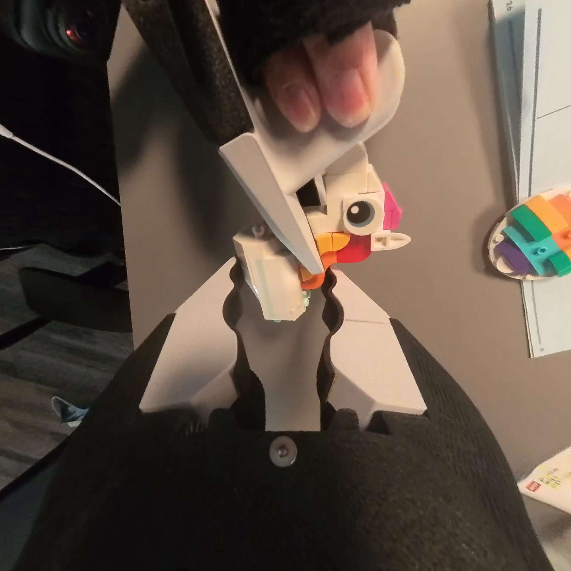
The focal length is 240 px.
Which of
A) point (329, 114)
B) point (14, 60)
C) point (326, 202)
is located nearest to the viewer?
point (329, 114)

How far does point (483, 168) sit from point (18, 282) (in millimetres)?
1868

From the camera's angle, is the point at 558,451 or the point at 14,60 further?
the point at 558,451

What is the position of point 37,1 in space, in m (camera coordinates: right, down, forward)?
(-0.097, -0.111, 0.094)

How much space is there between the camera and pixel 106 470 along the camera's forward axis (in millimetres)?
51

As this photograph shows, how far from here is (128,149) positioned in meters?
0.178

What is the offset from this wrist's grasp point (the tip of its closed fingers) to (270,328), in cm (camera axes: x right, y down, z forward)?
(-1.4, 5.4, 7.6)

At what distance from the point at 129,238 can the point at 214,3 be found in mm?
187

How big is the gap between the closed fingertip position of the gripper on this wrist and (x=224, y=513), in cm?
12.4

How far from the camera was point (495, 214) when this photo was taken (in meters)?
0.166

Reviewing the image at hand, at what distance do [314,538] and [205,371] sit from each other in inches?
1.80

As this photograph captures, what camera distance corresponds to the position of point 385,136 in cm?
15.5

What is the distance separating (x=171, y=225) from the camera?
19.9 cm

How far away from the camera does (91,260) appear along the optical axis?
3.754 feet

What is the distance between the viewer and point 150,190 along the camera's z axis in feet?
0.619

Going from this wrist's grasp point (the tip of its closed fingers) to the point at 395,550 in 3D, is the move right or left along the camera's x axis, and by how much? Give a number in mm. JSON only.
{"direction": "right", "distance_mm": 18}

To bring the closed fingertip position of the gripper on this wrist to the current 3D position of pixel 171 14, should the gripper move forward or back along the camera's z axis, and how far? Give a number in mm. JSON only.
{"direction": "back", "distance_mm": 94}

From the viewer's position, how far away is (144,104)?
0.165 metres

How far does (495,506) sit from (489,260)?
0.184m

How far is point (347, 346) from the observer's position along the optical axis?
0.264 feet

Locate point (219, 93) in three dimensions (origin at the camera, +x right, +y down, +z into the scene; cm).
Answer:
(-1.9, -5.6, 7.0)

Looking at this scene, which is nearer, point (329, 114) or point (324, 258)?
point (329, 114)

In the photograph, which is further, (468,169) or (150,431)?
(468,169)

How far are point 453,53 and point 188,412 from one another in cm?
21.6

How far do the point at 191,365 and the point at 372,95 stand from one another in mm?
96

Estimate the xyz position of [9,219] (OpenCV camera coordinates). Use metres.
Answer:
(-0.255, -0.061, 0.222)

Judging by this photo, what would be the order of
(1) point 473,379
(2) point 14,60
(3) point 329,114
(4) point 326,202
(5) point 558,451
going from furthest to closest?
(5) point 558,451 > (1) point 473,379 > (2) point 14,60 > (4) point 326,202 > (3) point 329,114
